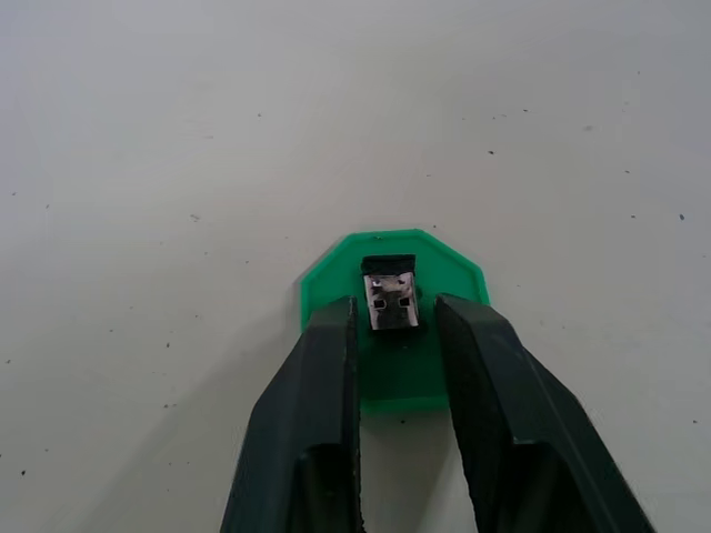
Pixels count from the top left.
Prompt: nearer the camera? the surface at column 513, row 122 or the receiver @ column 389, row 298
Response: The closer one is the receiver @ column 389, row 298.

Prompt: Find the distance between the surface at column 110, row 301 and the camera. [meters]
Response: 0.117 meters from the camera.

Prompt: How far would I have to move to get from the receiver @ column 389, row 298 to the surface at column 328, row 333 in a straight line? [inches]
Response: Just about 1.2 inches.

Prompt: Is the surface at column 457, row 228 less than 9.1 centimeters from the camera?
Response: No

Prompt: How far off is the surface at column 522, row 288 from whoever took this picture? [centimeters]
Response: Its depth is about 11.6 centimeters.

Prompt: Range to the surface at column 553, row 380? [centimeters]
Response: Somewhere near 6.7 centimeters.

